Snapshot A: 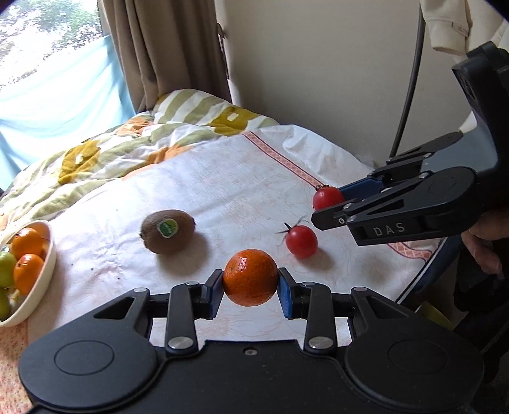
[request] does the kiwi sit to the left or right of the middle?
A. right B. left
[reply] B
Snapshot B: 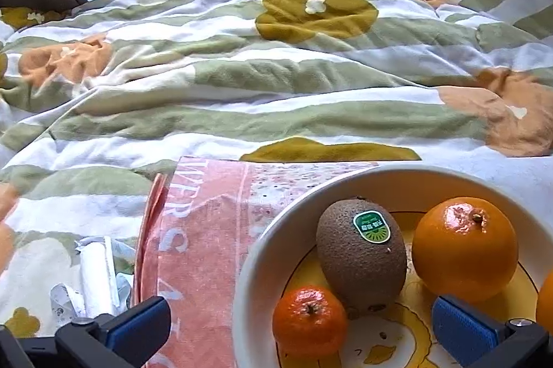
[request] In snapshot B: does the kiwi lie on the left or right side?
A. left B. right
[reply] B
